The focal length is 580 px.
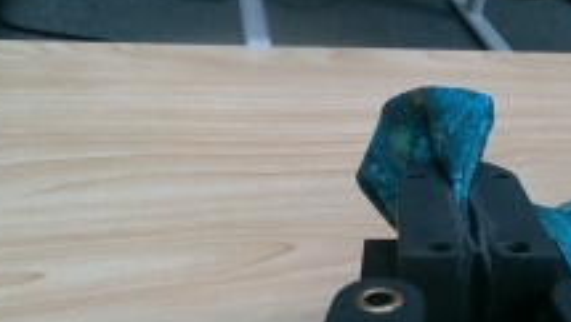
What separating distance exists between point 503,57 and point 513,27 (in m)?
1.623

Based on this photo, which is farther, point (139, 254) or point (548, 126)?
point (548, 126)

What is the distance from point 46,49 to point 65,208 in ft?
0.441

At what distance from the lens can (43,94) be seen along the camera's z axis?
0.336 m

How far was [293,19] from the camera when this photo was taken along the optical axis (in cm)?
175.6

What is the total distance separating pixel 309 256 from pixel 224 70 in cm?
15.4

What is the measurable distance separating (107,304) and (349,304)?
7.34 inches

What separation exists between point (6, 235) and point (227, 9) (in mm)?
1588

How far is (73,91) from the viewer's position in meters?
0.339

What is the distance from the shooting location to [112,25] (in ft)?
5.382

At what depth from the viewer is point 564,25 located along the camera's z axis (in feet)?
6.413

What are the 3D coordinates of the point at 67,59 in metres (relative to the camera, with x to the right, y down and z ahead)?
(-0.122, -0.058, 0.362)

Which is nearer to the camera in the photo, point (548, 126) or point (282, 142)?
point (282, 142)

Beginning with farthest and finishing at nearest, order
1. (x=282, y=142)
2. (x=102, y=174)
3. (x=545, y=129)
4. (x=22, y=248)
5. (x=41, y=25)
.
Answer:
(x=41, y=25), (x=545, y=129), (x=282, y=142), (x=102, y=174), (x=22, y=248)

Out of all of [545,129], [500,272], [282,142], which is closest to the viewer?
[500,272]

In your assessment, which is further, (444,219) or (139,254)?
(139,254)

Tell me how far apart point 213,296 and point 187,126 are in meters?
0.113

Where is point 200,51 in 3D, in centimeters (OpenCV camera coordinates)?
(-5.1, -6.8, 38.1)

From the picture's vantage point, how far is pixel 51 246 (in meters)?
0.257

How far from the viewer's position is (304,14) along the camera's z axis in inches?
70.69

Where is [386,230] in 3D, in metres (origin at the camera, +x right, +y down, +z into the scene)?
(0.049, 0.033, 0.274)

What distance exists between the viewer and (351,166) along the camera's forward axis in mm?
309

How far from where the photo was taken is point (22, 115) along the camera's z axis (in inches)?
12.60
